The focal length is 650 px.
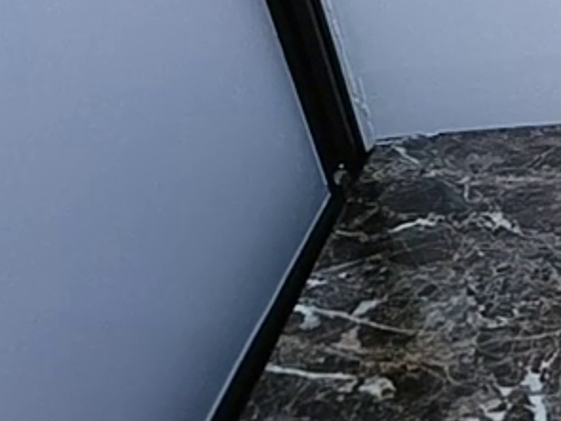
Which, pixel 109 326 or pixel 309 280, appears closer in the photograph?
pixel 109 326

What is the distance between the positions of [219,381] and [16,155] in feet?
0.577

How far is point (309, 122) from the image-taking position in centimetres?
50.5

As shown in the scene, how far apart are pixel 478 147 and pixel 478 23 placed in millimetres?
91

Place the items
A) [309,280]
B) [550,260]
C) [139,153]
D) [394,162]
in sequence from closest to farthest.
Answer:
[550,260] < [139,153] < [309,280] < [394,162]

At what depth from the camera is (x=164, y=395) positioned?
320 mm

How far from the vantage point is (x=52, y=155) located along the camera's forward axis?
273 millimetres

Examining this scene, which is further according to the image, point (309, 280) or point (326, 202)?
point (326, 202)

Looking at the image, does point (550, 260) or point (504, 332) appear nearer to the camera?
point (504, 332)

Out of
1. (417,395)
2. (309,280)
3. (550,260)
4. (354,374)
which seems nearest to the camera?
(417,395)

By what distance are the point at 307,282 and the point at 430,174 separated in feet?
0.390

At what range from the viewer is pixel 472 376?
0.261m

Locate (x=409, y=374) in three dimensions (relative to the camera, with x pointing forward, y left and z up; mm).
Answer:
(275, -56, -71)

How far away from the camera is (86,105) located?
11.62 inches

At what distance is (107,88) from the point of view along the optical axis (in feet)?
1.016

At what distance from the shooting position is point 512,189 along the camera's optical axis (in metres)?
0.371

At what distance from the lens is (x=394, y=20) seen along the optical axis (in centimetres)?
46.2

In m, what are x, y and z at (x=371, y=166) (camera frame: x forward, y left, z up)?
(0.451, -0.063, 0.031)

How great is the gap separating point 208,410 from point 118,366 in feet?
0.235

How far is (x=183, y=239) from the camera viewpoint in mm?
352

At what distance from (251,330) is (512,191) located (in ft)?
0.586

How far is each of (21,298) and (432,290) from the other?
19.4cm

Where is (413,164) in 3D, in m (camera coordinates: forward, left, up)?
(0.435, -0.089, 0.032)
